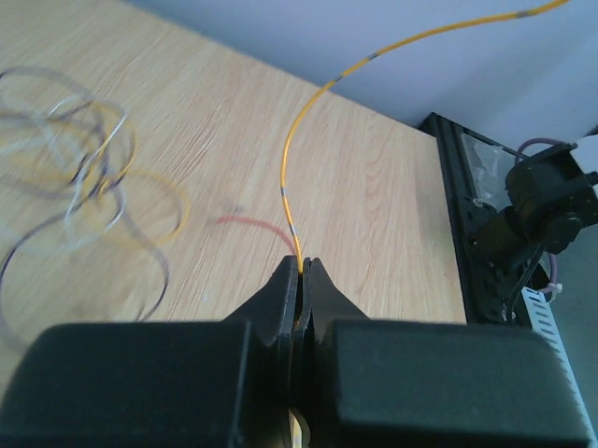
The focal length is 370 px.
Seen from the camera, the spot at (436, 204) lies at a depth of 50 centimetres.
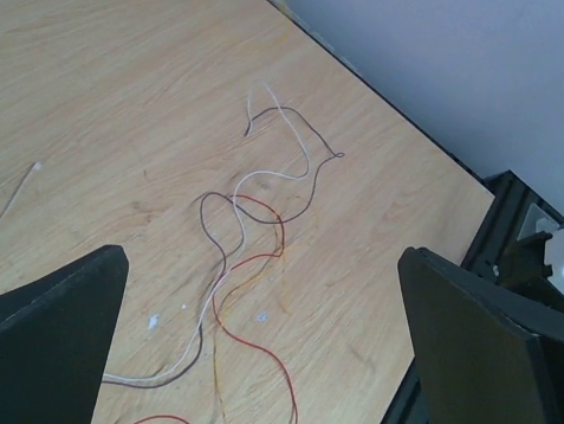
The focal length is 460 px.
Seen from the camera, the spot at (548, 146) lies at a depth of 74 centimetres.
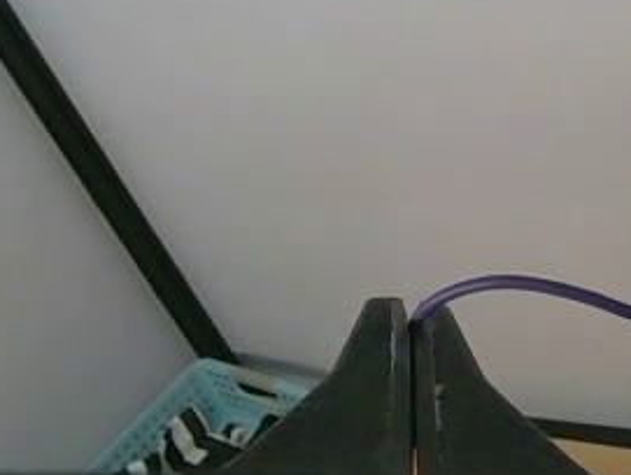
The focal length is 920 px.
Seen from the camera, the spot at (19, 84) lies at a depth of 104 centimetres.
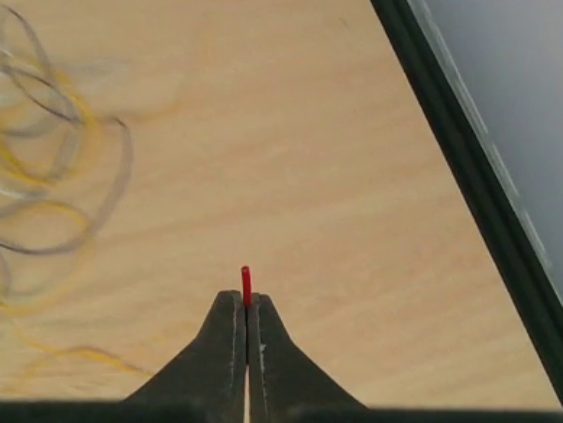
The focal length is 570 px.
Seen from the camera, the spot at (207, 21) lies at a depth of 47 centimetres.
